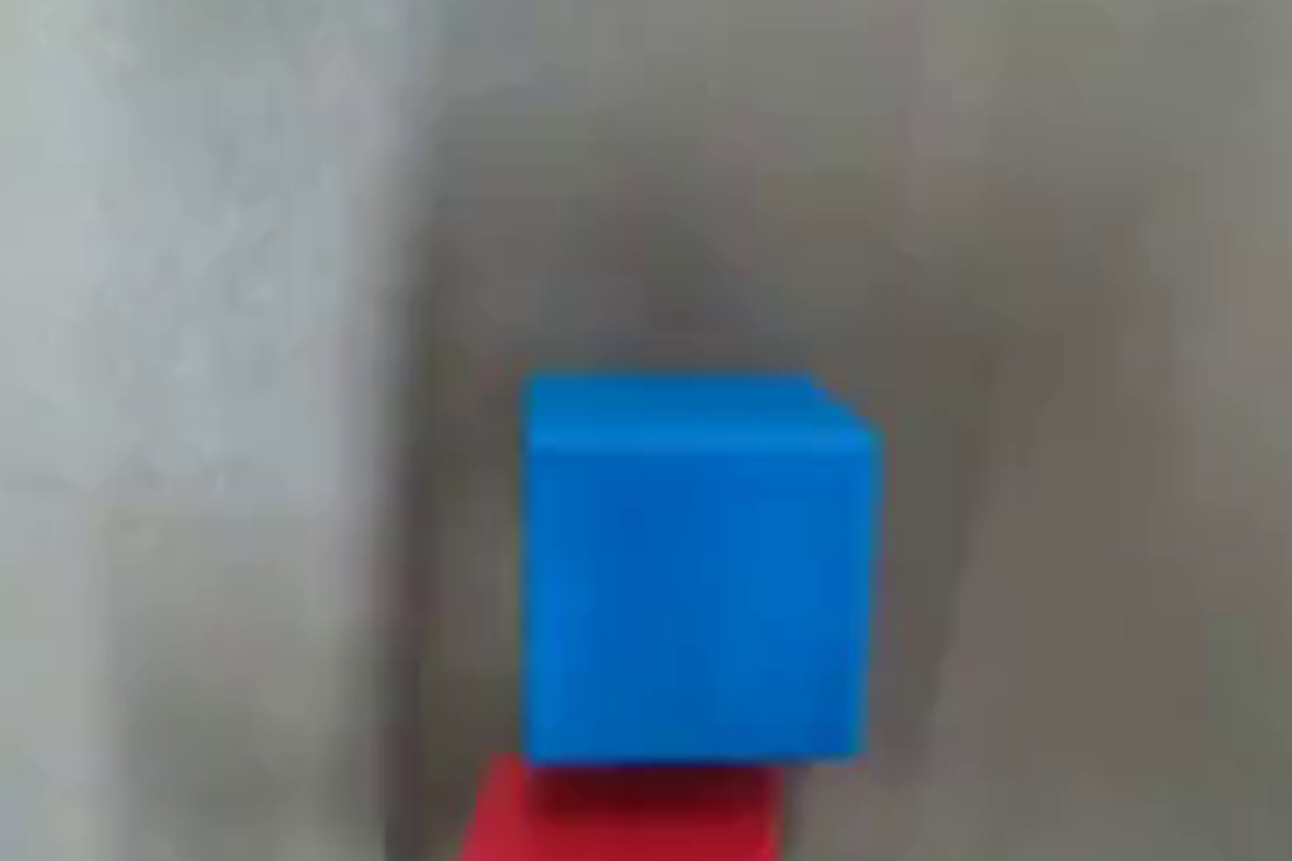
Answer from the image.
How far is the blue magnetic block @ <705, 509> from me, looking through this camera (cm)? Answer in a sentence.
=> The blue magnetic block @ <705, 509> has a depth from the camera of 13.2 cm.
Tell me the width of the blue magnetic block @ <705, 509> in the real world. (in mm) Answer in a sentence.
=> A grasp on the blue magnetic block @ <705, 509> requires a jaw opening of about 34 mm.
